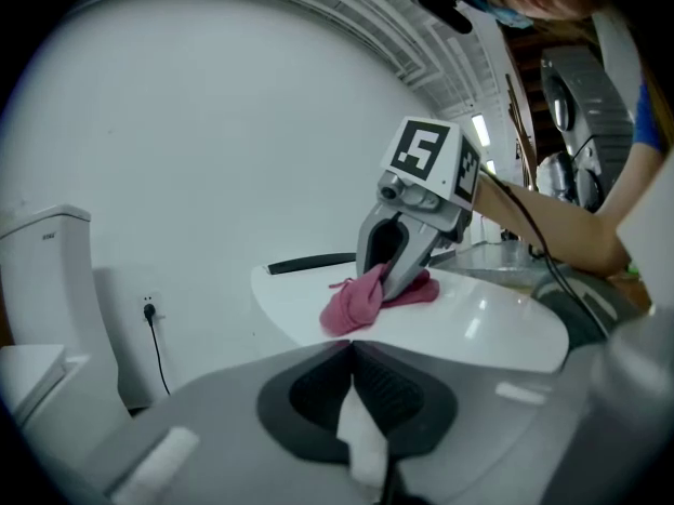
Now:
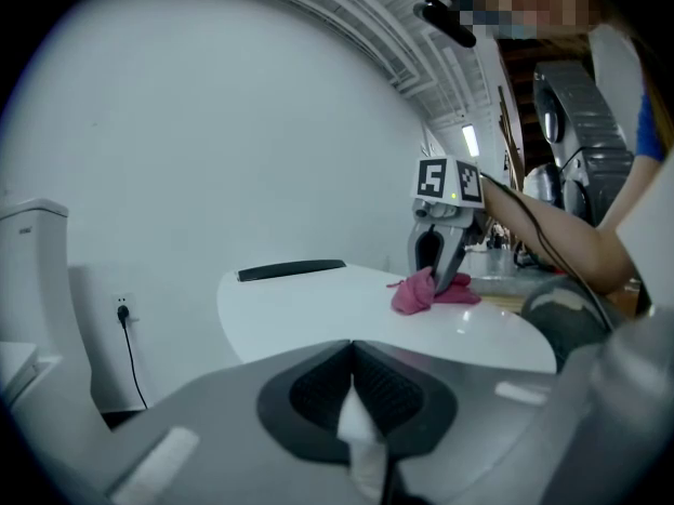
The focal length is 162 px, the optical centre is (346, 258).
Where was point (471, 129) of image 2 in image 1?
[480, 118]
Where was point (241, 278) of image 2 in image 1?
[272, 271]
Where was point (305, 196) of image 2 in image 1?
[322, 192]
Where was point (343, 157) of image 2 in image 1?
[356, 152]
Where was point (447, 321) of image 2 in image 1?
[471, 302]
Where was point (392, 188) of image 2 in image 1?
hidden
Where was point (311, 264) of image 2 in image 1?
[334, 257]
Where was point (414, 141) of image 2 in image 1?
hidden
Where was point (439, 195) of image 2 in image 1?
moved
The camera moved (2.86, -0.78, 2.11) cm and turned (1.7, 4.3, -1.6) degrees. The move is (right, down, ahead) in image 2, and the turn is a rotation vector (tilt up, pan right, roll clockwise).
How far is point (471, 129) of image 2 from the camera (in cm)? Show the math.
Match in image 1: (480, 118)
Lens distortion: too large to triangulate
Depth by eye ≈ 210.1 cm
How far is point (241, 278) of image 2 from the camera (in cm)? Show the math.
Match in image 1: (272, 271)
Lens distortion: too large to triangulate
Depth by eye ≈ 30.9 cm
